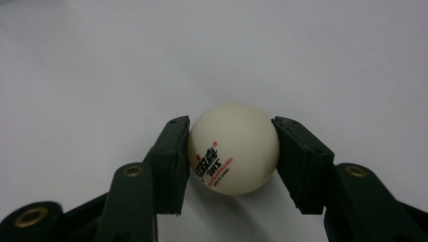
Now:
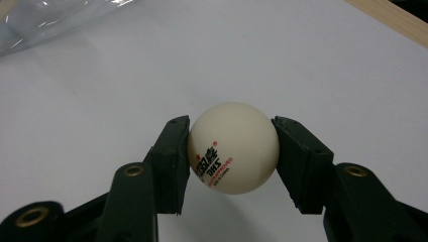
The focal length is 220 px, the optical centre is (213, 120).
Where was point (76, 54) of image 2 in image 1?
[46, 16]
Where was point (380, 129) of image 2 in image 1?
out of view
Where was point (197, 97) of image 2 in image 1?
[199, 66]
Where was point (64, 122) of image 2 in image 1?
[27, 99]
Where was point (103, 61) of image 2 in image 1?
[81, 23]
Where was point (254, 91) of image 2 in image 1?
[273, 58]
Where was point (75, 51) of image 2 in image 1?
[45, 12]
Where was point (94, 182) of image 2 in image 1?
[64, 175]
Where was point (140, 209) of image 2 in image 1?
on the gripper
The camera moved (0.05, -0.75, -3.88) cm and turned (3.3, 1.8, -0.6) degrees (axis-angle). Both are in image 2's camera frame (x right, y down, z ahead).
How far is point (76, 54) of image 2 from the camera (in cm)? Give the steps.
Match in image 1: (46, 16)
Lens distortion: small
With the camera's turn undone = (46, 16) rotated by (-3.3, -1.8, 0.6) degrees = (40, 27)
Parallax in x = 40 - 76 = -36 px
Pixels from centre = 40 - 213 = -173 px
Depth = (focal length * move right - pixels from centre * move ahead) / parallax = (220 * 0.05 - (-173) * (-3.88)) / (-36) = (11 - 671.24) / (-36) = -660.24 / (-36) = 18.3 cm
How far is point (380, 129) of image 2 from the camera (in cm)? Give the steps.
Match in image 1: out of view, so can't triangulate
Depth ~ 18.2 cm
